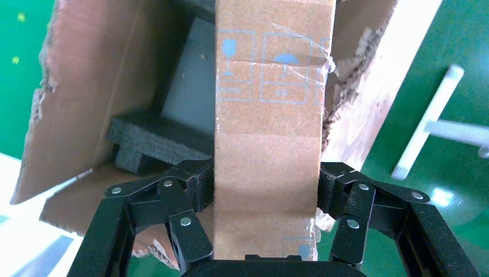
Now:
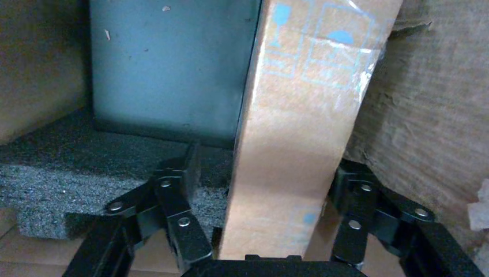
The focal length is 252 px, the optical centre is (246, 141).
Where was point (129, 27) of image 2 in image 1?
[194, 74]
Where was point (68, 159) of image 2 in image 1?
[152, 129]
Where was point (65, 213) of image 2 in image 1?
[142, 154]
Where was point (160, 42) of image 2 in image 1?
[208, 84]
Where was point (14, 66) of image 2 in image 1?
[139, 80]
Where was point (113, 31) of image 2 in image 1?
[186, 74]
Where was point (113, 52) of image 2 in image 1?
[182, 84]
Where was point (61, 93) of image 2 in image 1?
[147, 98]
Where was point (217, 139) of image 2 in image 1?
hidden
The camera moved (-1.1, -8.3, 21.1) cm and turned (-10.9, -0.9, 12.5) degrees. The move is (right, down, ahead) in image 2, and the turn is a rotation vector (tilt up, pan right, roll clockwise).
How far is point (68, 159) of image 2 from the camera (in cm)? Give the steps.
Same point in image 1: (152, 129)
Lens distortion: small
Corrected for the turn = (152, 129) rotated by (10.9, 0.9, -12.5) degrees = (149, 101)
Shift in x = 149 - 68 = 81 px
Pixels from centre = 149 - 246 = -97 px
Depth = (focal length * move right - pixels from centre * move ahead) / shift = (252 * (-1.1) - (-97) * 21.1) / 81 = (-277.2 - (-2046.7)) / 81 = 1769.5 / 81 = 21.8 cm
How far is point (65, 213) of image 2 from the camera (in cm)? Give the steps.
Same point in image 1: (142, 154)
Lens distortion: small
Corrected for the turn = (142, 154) rotated by (10.9, 0.9, -12.5) degrees = (147, 128)
Shift in y = 128 - 213 = -85 px
Pixels from centre = 128 - 141 = -13 px
Depth = (focal length * move down - pixels from centre * move ahead) / shift = (252 * (-8.3) - (-13) * 21.1) / (-85) = (-2091.6 - (-274.3)) / (-85) = -1817.3 / (-85) = 21.4 cm
